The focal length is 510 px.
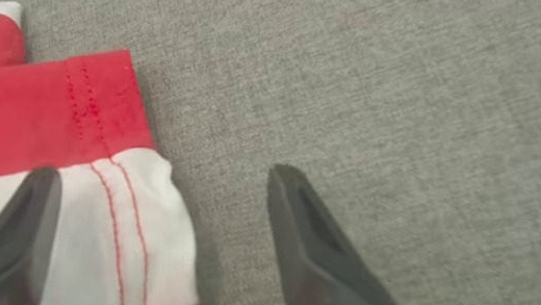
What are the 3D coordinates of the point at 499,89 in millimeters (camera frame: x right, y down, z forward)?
(49, -14, 125)

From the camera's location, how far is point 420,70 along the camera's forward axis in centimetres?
13.2

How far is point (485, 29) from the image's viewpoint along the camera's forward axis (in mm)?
133

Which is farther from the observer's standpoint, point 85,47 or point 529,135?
point 85,47

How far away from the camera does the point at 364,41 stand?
0.138 m

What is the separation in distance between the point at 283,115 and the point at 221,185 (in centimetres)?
2.4

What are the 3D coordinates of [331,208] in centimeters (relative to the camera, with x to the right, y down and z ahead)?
(1.3, 1.3, 12.1)

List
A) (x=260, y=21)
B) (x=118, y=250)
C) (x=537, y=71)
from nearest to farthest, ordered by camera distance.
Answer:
(x=118, y=250) < (x=537, y=71) < (x=260, y=21)

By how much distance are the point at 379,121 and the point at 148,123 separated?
6.0 centimetres

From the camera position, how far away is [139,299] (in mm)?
101

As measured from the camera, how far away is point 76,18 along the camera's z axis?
6.46 inches

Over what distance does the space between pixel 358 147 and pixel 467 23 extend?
4.1 cm

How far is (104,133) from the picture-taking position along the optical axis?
4.95 inches

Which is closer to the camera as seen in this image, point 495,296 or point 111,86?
point 495,296

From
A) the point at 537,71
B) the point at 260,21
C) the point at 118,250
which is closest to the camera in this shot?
the point at 118,250

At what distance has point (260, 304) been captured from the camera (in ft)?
0.377

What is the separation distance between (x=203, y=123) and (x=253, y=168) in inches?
0.78

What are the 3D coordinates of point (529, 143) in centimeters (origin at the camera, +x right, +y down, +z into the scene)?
(5.2, -0.2, 11.9)

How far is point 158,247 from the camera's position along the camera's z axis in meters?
0.105

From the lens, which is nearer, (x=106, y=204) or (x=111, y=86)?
(x=106, y=204)

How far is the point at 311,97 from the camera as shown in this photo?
0.134 m

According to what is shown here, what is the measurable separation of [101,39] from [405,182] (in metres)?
0.101

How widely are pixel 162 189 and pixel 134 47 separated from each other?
0.206ft
